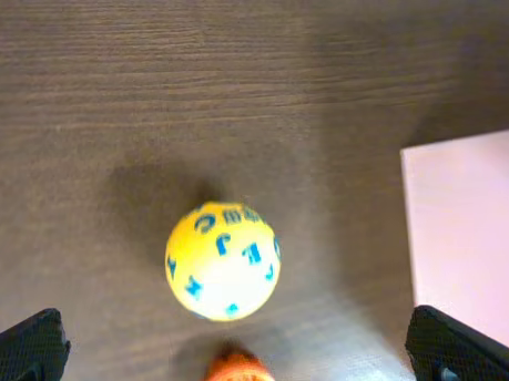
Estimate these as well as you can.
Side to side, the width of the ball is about 6 cm.
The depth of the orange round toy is 23 cm.
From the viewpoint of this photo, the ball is 18 cm away.
